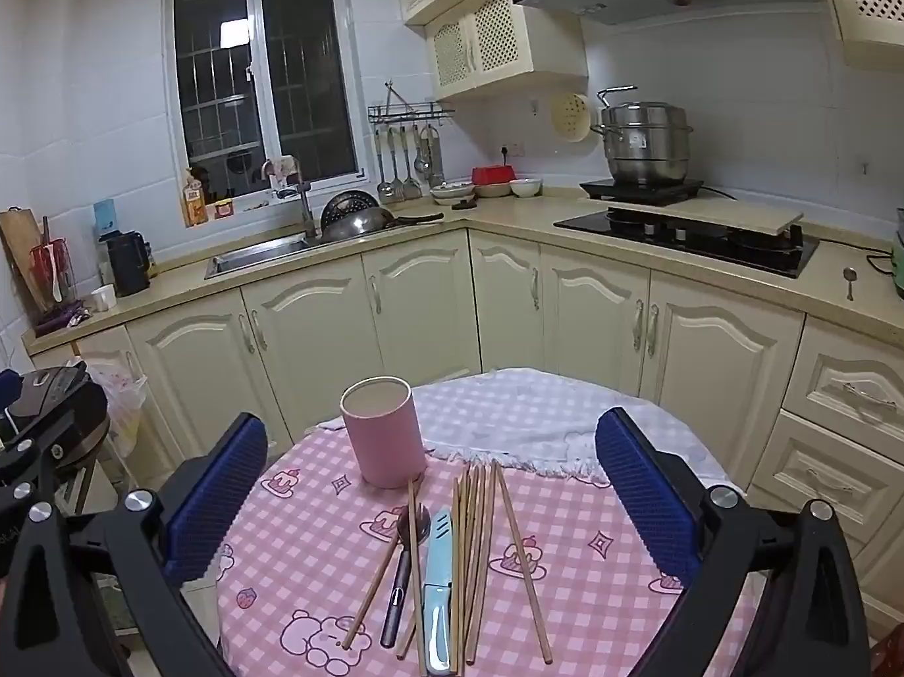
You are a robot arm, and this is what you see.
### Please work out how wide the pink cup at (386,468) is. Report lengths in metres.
About 0.076 metres

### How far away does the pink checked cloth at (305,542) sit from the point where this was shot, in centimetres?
About 36.3 centimetres

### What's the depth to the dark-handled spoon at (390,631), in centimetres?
About 25.8 centimetres

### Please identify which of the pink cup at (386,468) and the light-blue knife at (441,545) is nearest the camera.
The light-blue knife

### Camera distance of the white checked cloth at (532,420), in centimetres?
About 51.3 centimetres

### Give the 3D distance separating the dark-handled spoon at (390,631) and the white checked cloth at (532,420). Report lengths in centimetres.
About 32.9 centimetres

